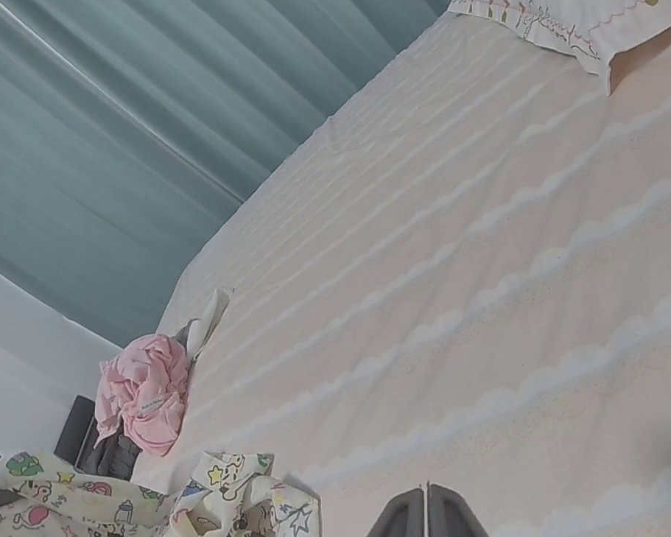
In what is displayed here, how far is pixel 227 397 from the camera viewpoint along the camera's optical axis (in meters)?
0.52

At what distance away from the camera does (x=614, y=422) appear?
0.14 m

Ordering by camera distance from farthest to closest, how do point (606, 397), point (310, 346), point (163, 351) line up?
point (163, 351)
point (310, 346)
point (606, 397)

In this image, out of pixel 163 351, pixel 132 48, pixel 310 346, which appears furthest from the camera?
pixel 132 48

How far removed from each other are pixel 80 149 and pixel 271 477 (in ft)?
6.45

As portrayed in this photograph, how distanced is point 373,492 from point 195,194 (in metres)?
1.80

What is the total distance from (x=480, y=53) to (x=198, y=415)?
2.389 feet

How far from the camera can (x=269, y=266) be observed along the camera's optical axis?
2.340 ft

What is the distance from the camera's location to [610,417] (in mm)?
141

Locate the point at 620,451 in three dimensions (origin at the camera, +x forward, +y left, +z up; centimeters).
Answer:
(12.9, -12.5, -8.2)

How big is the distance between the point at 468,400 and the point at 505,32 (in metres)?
0.57

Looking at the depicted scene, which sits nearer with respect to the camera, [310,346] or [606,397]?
[606,397]

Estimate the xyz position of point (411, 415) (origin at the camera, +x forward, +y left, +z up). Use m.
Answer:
(0.246, -0.050, -0.101)

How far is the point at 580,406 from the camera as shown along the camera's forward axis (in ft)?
0.51

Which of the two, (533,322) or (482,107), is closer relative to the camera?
(533,322)

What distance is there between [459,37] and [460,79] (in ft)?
0.76

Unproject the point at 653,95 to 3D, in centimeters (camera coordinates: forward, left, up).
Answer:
(21.9, -24.0, 14.3)

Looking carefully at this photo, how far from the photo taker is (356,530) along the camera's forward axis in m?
0.23

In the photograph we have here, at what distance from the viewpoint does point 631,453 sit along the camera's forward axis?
12.4 centimetres

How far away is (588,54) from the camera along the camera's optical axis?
276 mm

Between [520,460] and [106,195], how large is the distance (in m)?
2.16

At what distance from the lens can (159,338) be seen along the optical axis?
77.0 cm

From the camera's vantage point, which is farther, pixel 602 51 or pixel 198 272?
pixel 198 272
